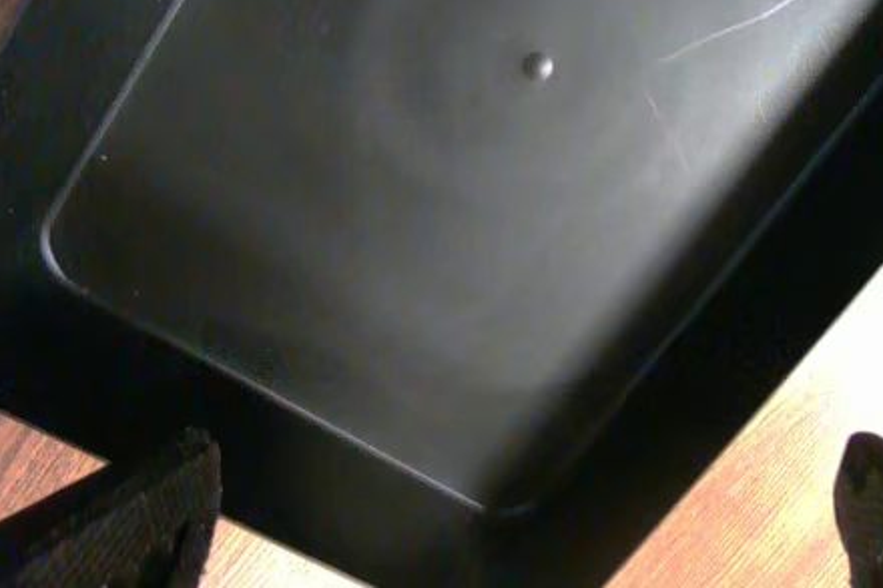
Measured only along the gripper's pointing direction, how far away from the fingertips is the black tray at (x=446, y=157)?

Around 10.2 cm.

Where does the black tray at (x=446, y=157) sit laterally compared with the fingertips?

Left: 2.2 cm.

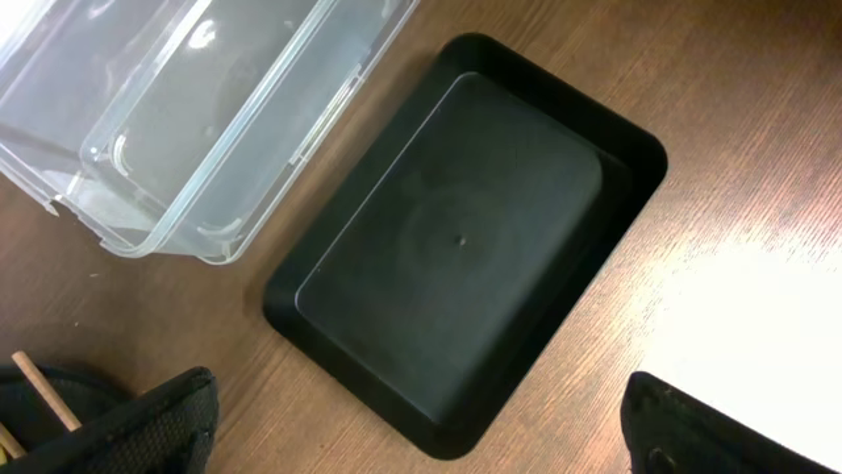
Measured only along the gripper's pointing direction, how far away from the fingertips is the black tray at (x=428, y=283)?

Around 22.1 cm.

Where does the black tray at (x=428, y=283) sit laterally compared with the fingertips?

Right: 0.7 cm.

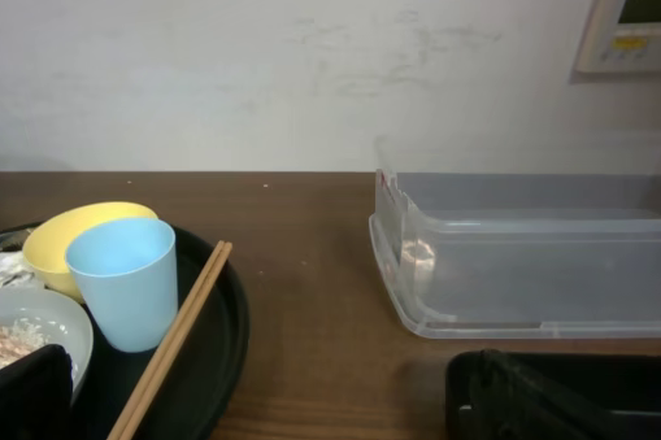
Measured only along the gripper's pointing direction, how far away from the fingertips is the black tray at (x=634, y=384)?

Around 11.9 cm.

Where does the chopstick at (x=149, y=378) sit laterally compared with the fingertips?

Left: 8.1 cm.

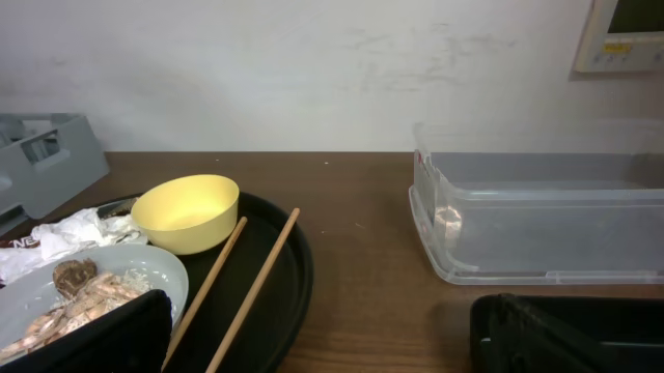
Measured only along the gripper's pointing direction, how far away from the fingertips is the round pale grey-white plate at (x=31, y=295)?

Around 17.4 cm.

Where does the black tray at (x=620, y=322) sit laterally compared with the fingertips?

Right: 22.3 cm.

